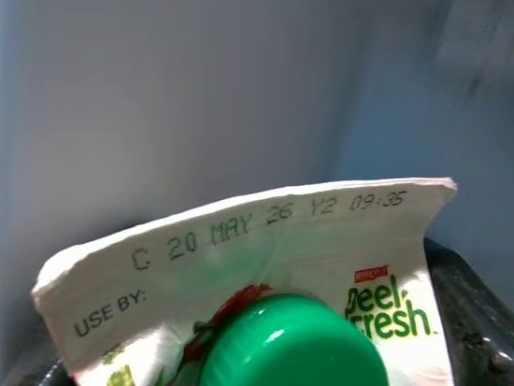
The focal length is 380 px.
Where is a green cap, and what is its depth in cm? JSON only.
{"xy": [292, 366], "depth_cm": 5.9}
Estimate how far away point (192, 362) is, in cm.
6.5
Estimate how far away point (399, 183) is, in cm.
7.0
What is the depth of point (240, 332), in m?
0.062
